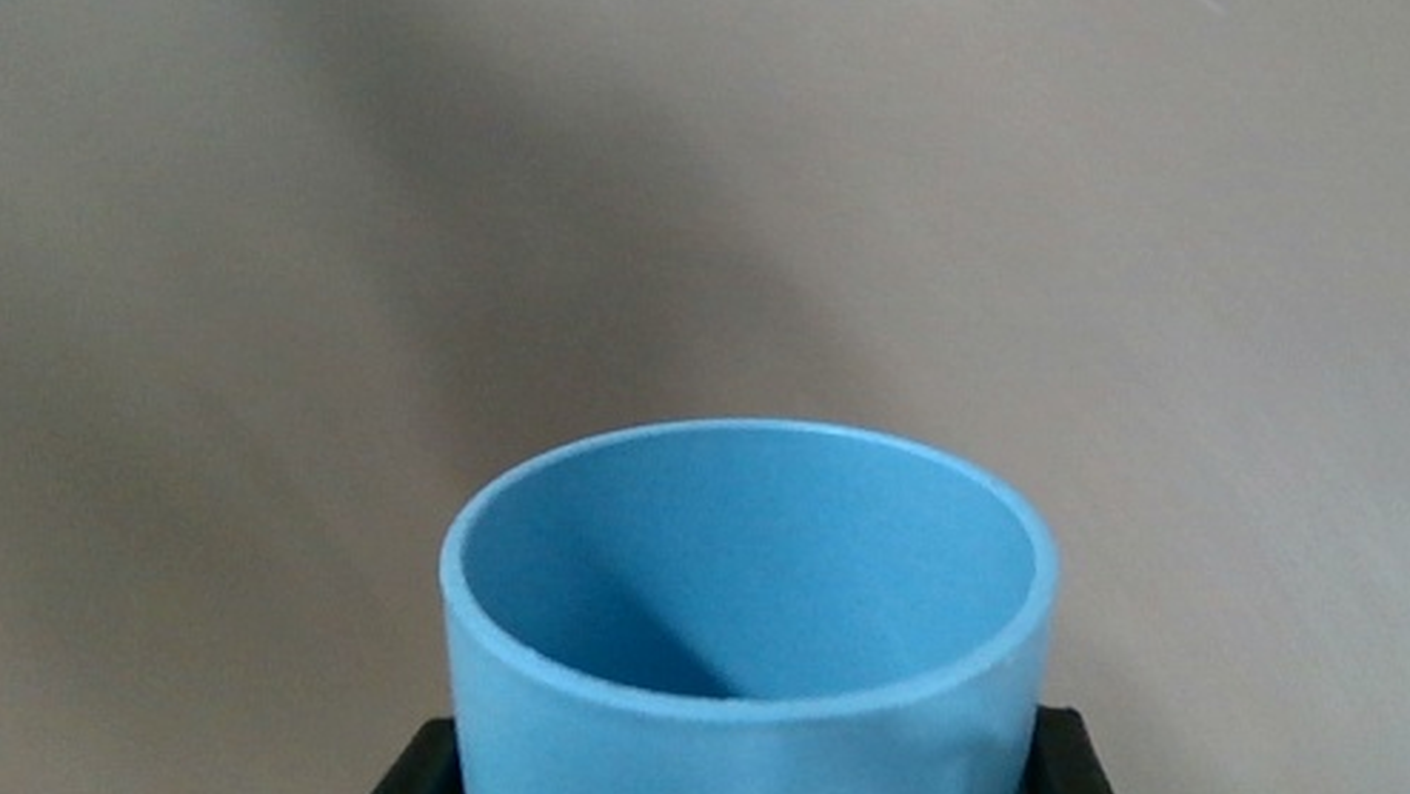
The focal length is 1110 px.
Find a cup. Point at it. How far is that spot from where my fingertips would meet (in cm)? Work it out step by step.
Where the fingertips would meet: pixel (753, 749), depth ≈ 16.4 cm
Cup: pixel (746, 641), depth ≈ 17.7 cm
Ahead = object depth - fingertip depth = 17.7 - 16.4 = 1.3 cm
Right of the fingertips ≈ -0.2 cm
Down from the fingertips ≈ -1.3 cm
Distance = sqrt(ahead^2 + right^2 + down^2) = sqrt(1.3^2 + (-0.2)^2 + (-1.3)^2) = 1.8 cm
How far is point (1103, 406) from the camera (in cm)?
31.0
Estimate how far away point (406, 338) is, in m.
0.337
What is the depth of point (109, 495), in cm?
35.3
